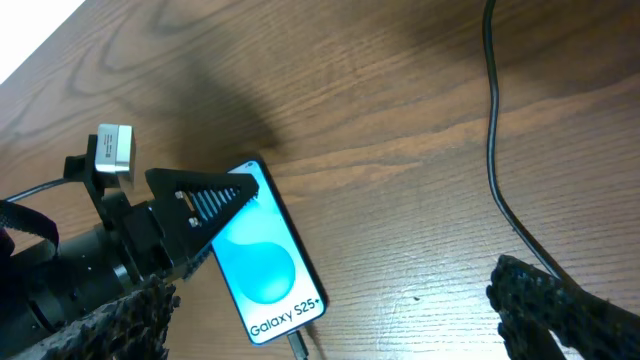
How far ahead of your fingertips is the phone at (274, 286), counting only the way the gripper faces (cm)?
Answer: approximately 15.6 cm
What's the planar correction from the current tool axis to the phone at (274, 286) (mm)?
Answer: left: 40 mm; down: 141 mm
